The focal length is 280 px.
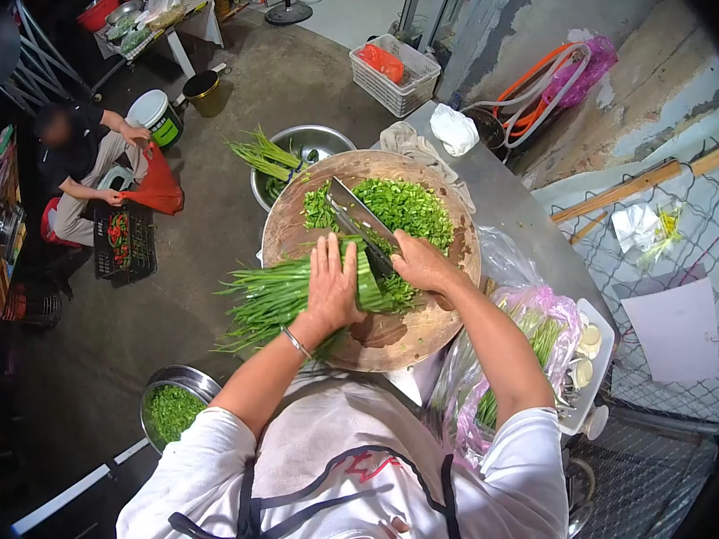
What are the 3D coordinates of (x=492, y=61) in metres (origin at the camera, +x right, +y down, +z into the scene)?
(0.713, -1.081, 1.026)

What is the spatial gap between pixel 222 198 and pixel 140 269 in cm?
62.4

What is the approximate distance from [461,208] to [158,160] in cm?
144.7

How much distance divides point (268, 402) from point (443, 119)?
0.774 meters

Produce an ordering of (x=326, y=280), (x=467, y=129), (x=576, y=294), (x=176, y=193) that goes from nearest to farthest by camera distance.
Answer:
(x=326, y=280) → (x=467, y=129) → (x=576, y=294) → (x=176, y=193)

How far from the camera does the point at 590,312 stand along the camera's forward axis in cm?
59.3

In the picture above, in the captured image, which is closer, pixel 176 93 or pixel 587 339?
pixel 587 339

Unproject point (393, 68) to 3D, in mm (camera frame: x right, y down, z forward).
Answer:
(207, -1146, 1275)

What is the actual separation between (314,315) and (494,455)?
13.10 inches

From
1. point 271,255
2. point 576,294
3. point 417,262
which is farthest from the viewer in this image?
point 576,294

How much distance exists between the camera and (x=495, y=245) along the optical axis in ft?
2.162

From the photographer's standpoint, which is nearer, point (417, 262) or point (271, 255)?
point (417, 262)

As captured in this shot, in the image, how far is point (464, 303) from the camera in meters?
0.376

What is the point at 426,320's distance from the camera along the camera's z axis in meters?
0.561

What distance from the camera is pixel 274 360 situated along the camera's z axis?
35.4cm

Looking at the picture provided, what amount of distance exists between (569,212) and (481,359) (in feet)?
2.535

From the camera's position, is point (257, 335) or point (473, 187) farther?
point (473, 187)

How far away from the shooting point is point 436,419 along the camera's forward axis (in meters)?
0.554

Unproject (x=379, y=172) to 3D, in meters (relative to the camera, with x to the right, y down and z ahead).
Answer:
(0.044, -0.214, 0.588)

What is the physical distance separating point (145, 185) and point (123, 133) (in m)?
0.320

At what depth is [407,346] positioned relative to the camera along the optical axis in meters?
0.551

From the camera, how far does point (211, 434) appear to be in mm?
229

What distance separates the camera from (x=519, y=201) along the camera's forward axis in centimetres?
73.4
